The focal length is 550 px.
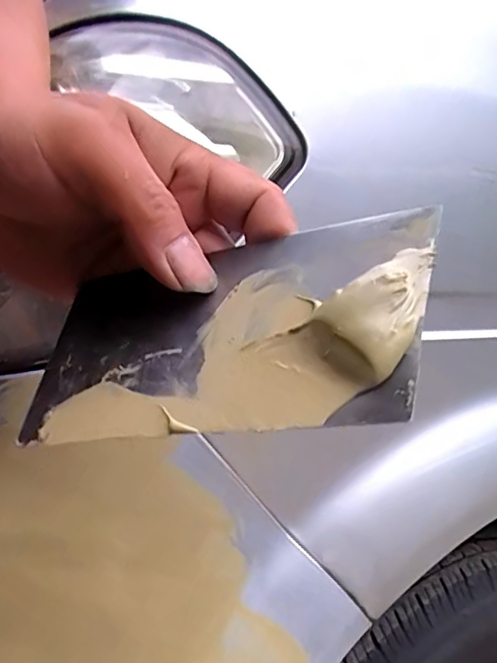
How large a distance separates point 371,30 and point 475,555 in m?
0.582

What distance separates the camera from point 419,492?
0.495 m

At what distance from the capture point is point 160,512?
13.59 inches

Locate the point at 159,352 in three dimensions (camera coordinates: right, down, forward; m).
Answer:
(-0.029, 0.007, 0.180)

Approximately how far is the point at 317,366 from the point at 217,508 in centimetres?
24.1

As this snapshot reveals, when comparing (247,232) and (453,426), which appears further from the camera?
(453,426)

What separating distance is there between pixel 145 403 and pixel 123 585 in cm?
22.5

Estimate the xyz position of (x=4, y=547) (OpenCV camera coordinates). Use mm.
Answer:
(-143, 126, 317)

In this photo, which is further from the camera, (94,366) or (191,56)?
(191,56)

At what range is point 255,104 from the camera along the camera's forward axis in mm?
352

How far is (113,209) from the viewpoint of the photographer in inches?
6.93

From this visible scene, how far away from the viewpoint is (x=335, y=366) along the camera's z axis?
0.149 metres

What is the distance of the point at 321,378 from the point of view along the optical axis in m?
0.150

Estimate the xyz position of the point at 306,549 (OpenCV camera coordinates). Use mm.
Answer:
(43, 160, 401)

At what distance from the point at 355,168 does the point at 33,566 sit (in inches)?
32.80

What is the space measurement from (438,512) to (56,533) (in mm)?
317

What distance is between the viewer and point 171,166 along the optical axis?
0.629 feet

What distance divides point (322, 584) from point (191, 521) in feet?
0.389

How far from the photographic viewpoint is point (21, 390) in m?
0.318

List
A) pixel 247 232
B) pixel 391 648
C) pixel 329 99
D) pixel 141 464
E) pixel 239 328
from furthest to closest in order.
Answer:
pixel 329 99, pixel 391 648, pixel 141 464, pixel 247 232, pixel 239 328

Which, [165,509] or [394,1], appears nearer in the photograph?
[165,509]

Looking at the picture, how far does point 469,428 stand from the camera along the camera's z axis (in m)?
0.522

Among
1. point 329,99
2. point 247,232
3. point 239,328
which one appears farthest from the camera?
point 329,99
